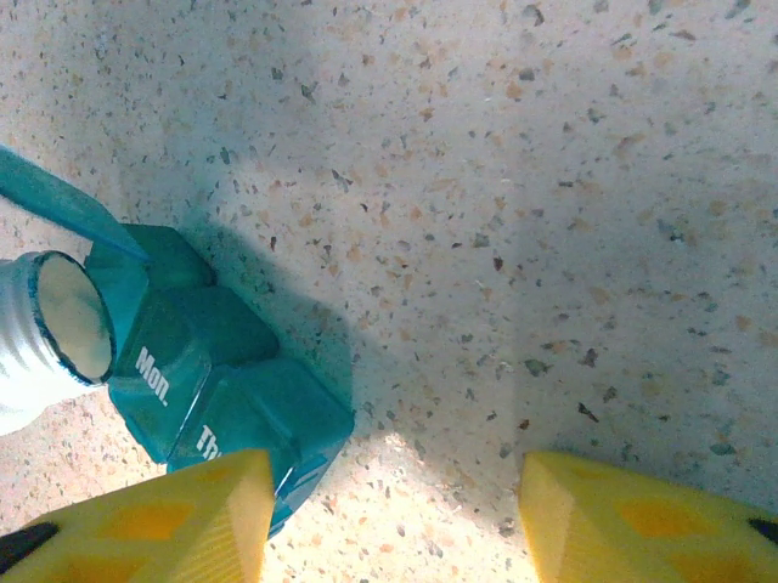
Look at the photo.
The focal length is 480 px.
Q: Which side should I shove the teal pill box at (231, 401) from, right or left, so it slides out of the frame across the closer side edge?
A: Right
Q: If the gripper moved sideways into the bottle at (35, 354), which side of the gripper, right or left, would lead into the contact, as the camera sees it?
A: Left
